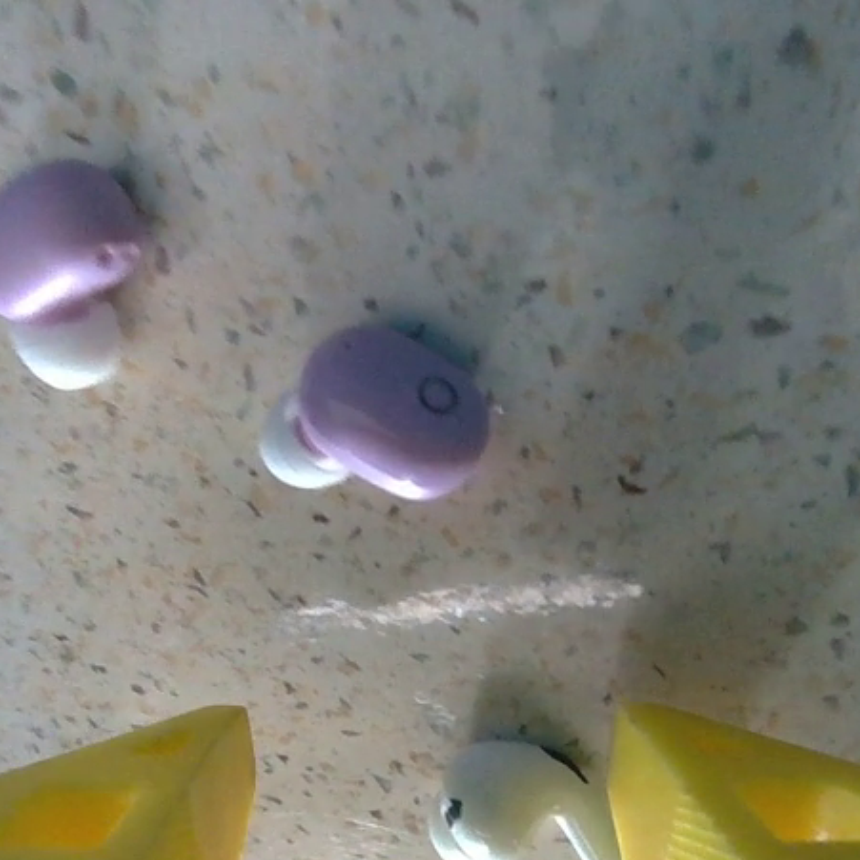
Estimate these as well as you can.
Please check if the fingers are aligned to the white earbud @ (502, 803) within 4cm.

Yes.

